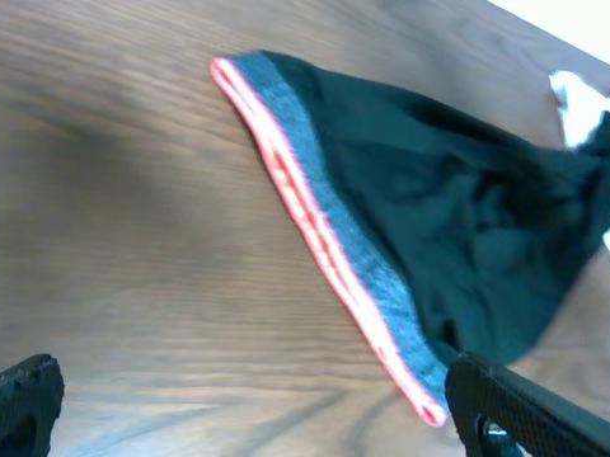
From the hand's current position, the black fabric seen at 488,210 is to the right.
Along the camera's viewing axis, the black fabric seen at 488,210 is 0.458 meters out.
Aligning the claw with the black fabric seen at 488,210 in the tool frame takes 0.259 meters right and 0.110 meters down.
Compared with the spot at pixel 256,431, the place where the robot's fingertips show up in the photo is higher.
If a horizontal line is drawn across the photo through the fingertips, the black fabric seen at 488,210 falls above it.
